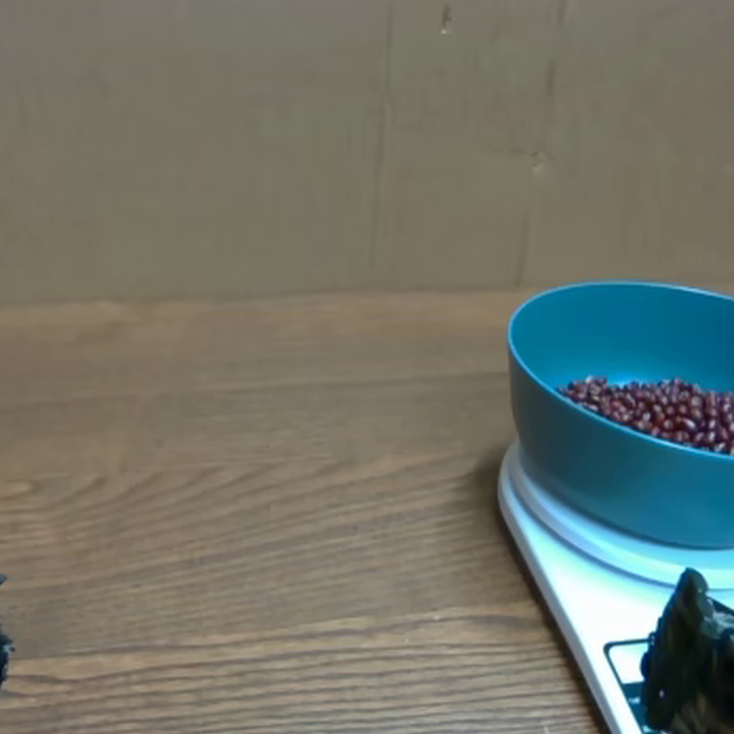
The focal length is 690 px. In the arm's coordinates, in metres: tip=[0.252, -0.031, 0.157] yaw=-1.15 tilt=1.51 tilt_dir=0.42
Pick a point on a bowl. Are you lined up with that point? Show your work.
Bowl: at (621, 330)
Going straight down, the gripper lands: below the image
Gap right in the image ≈ 0.164 m
Gap up in the image ≈ 0.290 m
Image right, in the arm's axes = (cos(yaw), sin(yaw)) = (cos(-1.15), sin(-1.15)) = (0.408, -0.913)
Image up, in the arm's axes = (-sin(yaw), cos(yaw)) = (0.913, 0.408)
Move = gap right × image right + gap up × image up = 0.164 × (0.408, -0.913) + 0.290 × (0.913, 0.408) = (0.332, -0.031) m
Goal = tip + move = (0.252, -0.031) + (0.332, -0.031) = (0.584, -0.062) m
Length of the move = √(0.332² + (-0.031)²) = 0.333 m
Lined up (within 0.02 m)? 0.333 ≥ 0.02, so no
